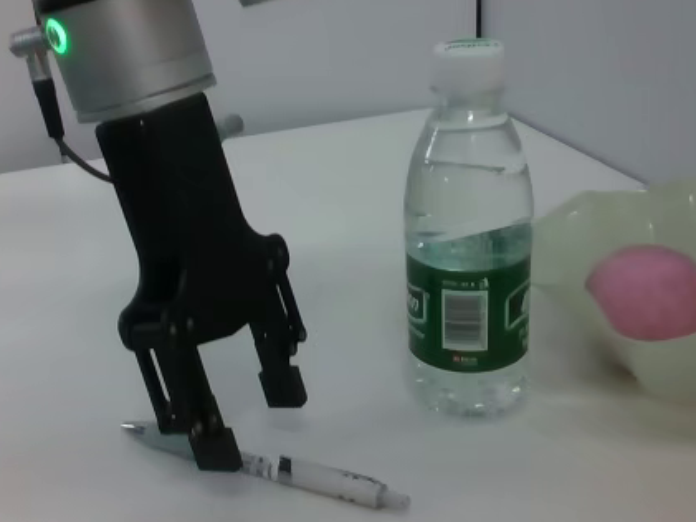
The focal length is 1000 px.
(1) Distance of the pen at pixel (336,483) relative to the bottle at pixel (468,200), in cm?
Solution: 14.0
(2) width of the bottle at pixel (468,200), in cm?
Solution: 5.7
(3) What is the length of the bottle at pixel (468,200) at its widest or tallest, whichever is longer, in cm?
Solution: 18.2
